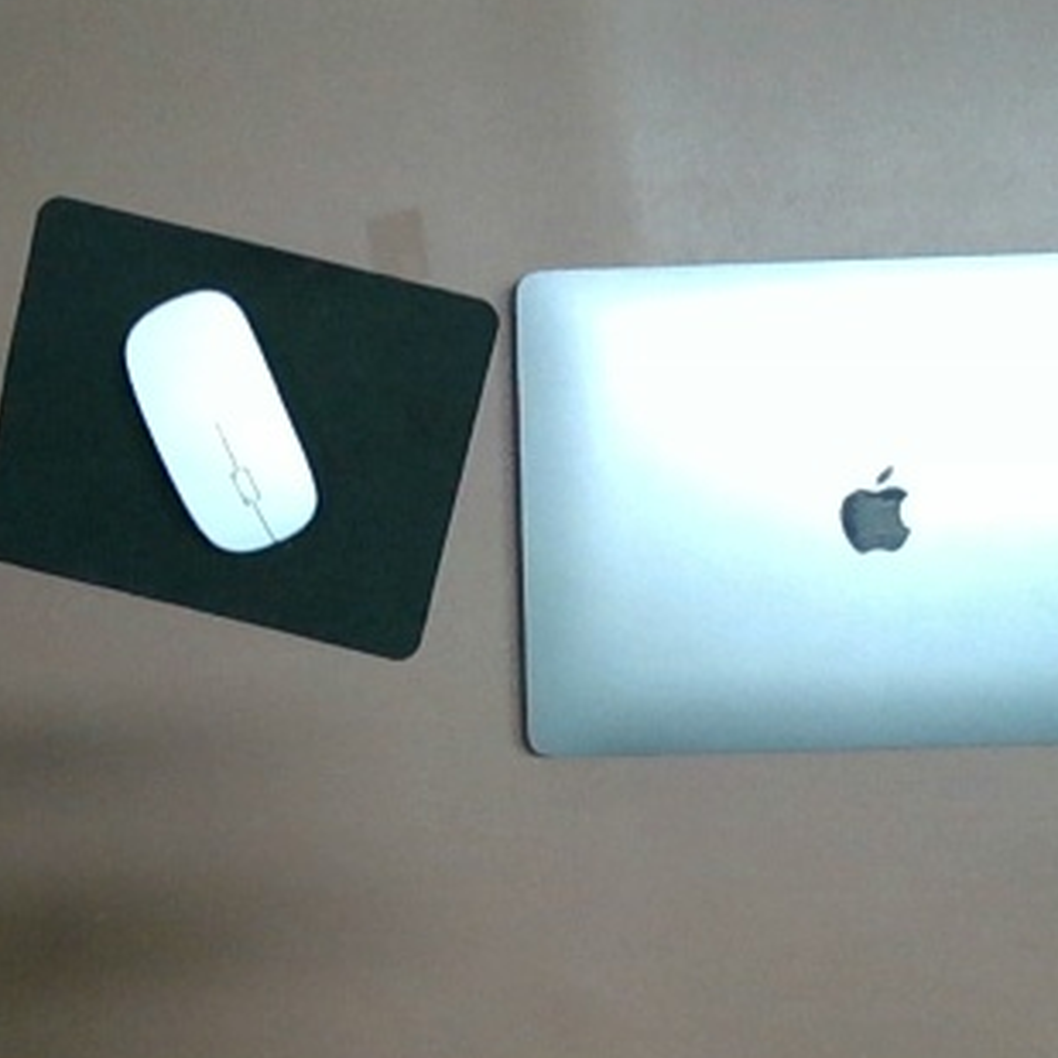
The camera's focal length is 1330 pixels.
Question: If the laptop were tagged 'large' and the white mouse tagged 'small', would the tags be wrong?
A: yes B: no
Answer: B: no

Question: To tow the laptop toward the nearer side edge of the picture, do you pull it left?
A: no B: yes
Answer: A: no

Question: Sweeping the gripper from the image's left edge toward its right edge, which object does it meet first, the laptop or the white mouse?
A: the laptop B: the white mouse
Answer: B: the white mouse

Question: Which word should go in the gap of 'in real life, the white mouse is ___ than the laptop', bigger or smaller?
A: bigger B: smaller
Answer: B: smaller

Question: Which side should I shove the white mouse from, left or right, so it slides out of the frame across the more distant side edge?
A: right B: left
Answer: B: left

